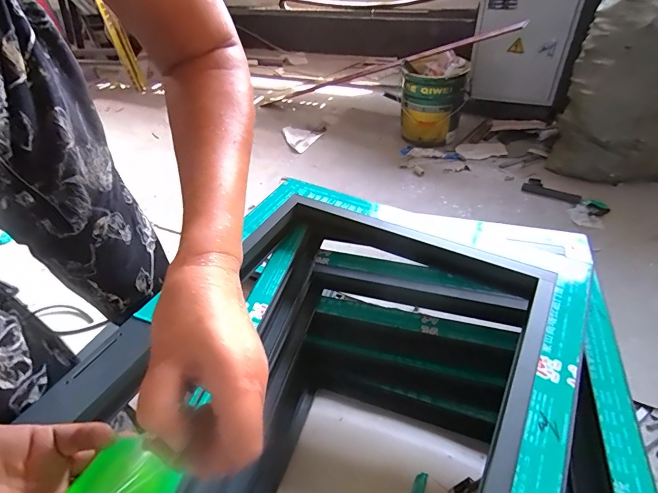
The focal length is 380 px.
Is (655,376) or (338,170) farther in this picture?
(338,170)

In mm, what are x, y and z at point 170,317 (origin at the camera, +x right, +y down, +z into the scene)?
(-93, 42, 222)

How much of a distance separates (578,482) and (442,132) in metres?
1.496

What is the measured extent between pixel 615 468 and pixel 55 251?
753 millimetres

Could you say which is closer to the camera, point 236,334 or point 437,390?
point 236,334

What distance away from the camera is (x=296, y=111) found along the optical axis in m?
2.270

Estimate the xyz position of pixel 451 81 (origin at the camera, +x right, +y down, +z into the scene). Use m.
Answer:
(0.549, -0.741, 1.696)

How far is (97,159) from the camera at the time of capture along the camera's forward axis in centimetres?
50.0

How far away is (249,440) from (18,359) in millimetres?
439

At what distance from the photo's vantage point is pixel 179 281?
229mm

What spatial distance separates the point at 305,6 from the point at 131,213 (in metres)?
2.397

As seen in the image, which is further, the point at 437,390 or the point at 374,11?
the point at 374,11

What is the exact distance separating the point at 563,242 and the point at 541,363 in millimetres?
346

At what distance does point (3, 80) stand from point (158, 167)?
213.2cm

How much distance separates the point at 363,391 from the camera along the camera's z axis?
826mm

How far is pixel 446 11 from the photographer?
2.073 m

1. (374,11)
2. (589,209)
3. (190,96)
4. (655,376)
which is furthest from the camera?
(374,11)

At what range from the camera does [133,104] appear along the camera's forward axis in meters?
2.476

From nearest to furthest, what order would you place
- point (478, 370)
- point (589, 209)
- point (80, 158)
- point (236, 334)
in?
1. point (236, 334)
2. point (80, 158)
3. point (478, 370)
4. point (589, 209)

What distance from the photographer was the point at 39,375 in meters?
0.498

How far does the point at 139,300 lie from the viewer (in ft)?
2.035

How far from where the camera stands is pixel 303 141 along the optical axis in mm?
1946

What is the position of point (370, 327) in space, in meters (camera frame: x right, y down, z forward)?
(0.085, 0.168, 0.778)
